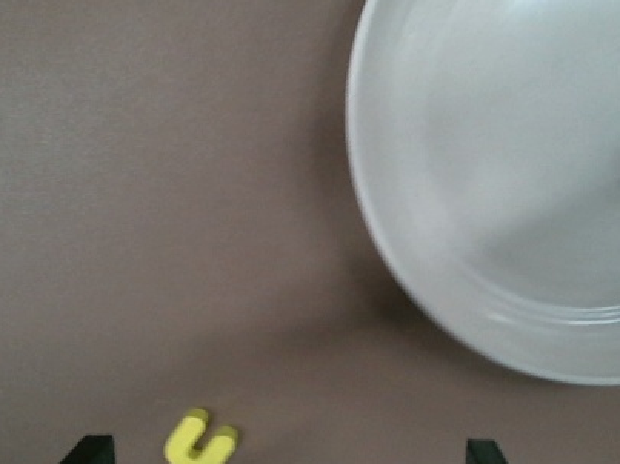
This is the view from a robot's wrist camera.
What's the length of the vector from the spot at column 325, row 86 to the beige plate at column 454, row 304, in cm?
9.2
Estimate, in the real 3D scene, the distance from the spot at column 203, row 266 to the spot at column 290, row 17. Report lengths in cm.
9.8
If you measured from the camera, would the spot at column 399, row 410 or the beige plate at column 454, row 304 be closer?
beige plate at column 454, row 304
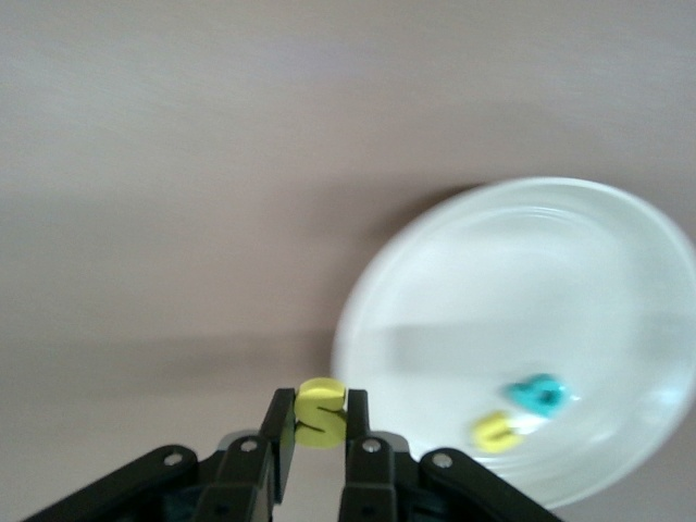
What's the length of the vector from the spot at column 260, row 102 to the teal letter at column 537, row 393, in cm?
22.3
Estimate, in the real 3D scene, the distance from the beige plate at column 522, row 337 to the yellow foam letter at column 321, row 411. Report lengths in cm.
14.3
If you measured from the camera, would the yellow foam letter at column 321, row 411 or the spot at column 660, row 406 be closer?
yellow foam letter at column 321, row 411
